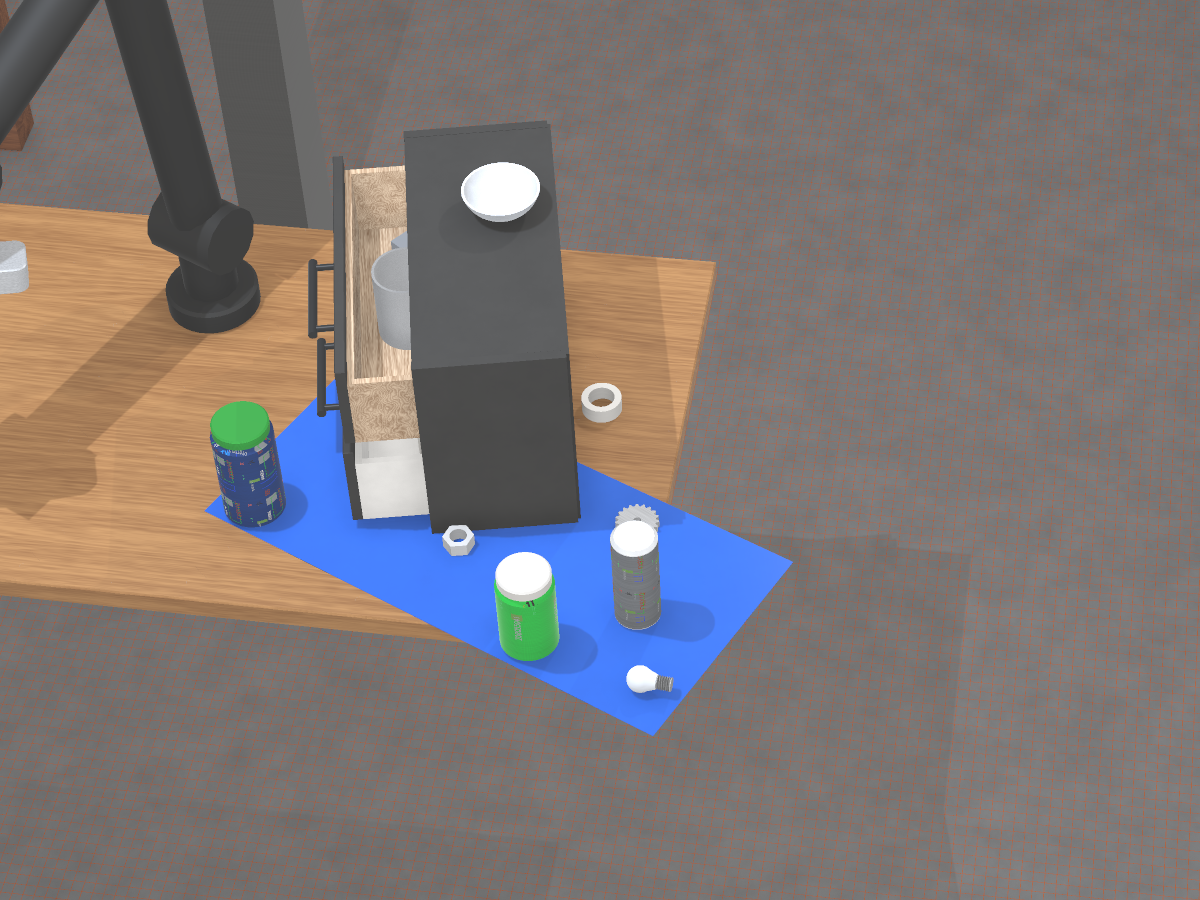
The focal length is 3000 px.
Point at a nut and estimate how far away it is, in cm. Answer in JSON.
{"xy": [458, 534], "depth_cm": 348.7}
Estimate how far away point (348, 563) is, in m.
3.474
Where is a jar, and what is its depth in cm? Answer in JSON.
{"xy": [247, 464], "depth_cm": 343.2}
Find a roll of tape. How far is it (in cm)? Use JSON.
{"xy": [604, 411], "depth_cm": 359.6}
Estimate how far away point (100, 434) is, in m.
3.633
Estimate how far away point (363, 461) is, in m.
3.437
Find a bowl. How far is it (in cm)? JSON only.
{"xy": [500, 191], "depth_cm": 348.6}
